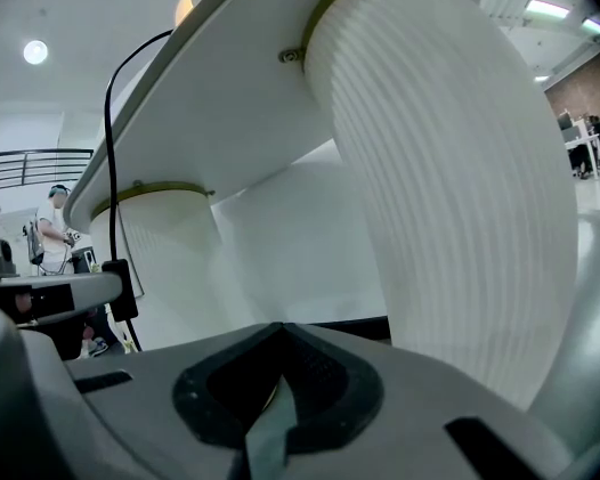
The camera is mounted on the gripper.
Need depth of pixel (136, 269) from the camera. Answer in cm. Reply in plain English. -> Close to 28.8 centimetres.
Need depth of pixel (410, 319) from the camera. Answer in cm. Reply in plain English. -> Close to 16.8 centimetres.
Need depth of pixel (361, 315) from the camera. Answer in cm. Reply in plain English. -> Close to 61.6 centimetres.
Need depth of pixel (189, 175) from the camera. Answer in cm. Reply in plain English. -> Close to 38.1 centimetres.
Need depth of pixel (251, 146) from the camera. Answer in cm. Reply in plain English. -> Close to 37.9 centimetres.
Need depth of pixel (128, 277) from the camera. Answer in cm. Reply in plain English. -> Close to 11.7 centimetres.
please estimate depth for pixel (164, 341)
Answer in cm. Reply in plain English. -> 30.2 centimetres from the camera.
